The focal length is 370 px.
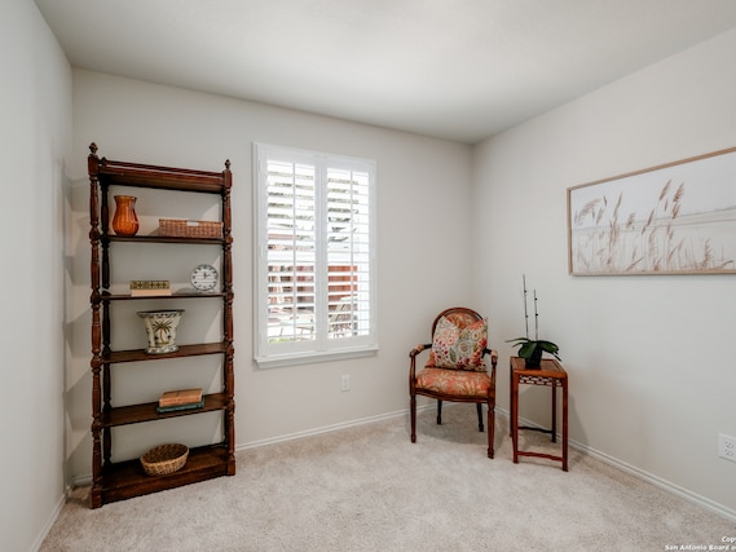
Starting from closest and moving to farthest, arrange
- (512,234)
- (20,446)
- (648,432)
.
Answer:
(20,446), (648,432), (512,234)

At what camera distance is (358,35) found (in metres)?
2.02

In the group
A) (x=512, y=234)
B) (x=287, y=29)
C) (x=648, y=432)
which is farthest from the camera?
(x=512, y=234)

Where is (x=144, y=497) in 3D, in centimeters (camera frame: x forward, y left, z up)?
(215, 132, -131)

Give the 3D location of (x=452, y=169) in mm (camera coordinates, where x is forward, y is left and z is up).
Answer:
(3721, -842, 1070)

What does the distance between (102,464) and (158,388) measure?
51 cm

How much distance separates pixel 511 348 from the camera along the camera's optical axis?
135 inches

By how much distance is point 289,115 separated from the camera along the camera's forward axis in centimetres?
291

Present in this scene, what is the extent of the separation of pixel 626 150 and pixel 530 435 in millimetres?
2217

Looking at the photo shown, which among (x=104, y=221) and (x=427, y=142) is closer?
(x=104, y=221)

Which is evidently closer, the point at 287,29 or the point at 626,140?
the point at 287,29

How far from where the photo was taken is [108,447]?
7.57ft

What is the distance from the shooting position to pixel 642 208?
2385 millimetres

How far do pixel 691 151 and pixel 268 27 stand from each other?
8.14 feet

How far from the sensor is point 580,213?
2.76 m

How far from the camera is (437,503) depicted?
2.10 meters

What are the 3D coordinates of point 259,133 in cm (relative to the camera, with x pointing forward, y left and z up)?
(280, 83, 109)

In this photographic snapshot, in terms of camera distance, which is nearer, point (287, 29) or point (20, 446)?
point (20, 446)

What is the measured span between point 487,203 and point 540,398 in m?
1.85

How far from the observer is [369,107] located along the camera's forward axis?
292 cm

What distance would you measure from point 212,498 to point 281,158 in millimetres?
2344

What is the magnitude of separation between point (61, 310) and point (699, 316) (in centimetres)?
366

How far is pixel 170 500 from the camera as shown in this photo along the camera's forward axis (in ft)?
6.96
